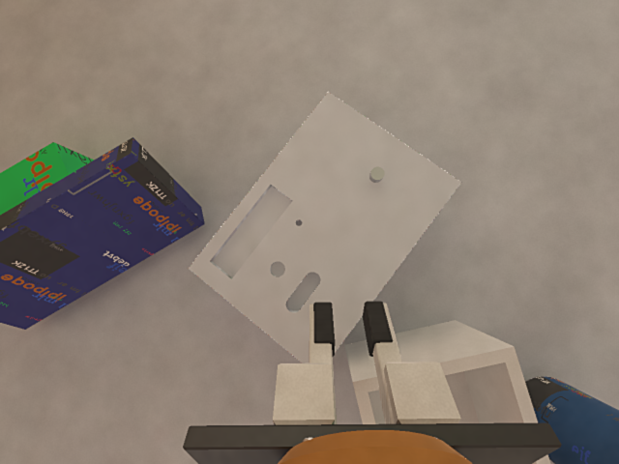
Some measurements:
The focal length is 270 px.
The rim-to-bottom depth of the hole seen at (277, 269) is 0.4 cm.
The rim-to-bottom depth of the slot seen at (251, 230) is 0.5 cm.
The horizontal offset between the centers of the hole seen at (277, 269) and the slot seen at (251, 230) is 3.4 cm.
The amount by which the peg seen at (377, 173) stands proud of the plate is 0.7 cm.
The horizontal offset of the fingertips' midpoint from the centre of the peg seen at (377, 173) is 8.7 cm.
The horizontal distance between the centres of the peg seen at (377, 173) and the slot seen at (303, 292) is 9.7 cm.
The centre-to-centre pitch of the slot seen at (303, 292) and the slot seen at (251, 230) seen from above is 5.7 cm.
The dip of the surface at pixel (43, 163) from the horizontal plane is 0°.
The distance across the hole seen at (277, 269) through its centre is 1.1 cm.
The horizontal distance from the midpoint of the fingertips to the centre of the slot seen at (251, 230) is 7.7 cm.
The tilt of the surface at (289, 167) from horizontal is 0°.
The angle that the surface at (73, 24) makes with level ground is 0°.
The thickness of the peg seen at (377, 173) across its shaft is 0.9 cm.
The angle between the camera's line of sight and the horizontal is 83°.
